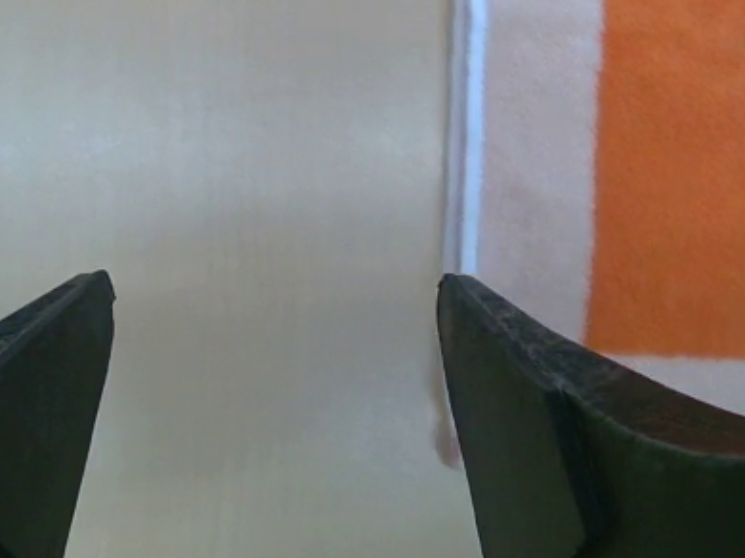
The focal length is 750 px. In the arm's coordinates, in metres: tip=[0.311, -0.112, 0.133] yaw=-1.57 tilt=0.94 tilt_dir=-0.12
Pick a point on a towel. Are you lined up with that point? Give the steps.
Towel: pixel (677, 176)
Going straight down, the gripper lands at: (233, 268)
Offset right in the image: about 0.171 m
Offset up in the image: about 0.034 m
Image right, in the arm's axes = (cos(yaw), sin(yaw)) = (cos(-1.57), sin(-1.57)) = (0.001, -1.000)
Image up, in the arm's axes = (-sin(yaw), cos(yaw)) = (1.000, 0.001)
Move = offset right * image right + offset up * image up = 0.171 * (0.001, -1.000) + 0.034 * (1.000, 0.001) = (0.034, -0.171) m
New position = tip + move = (0.311, -0.112) + (0.034, -0.171) = (0.345, -0.283) m
Distance to move = sqrt(0.034^2 + (-0.171)^2) = 0.174 m
Lined up (within 0.02 m)? 0.174 >= 0.02, so no
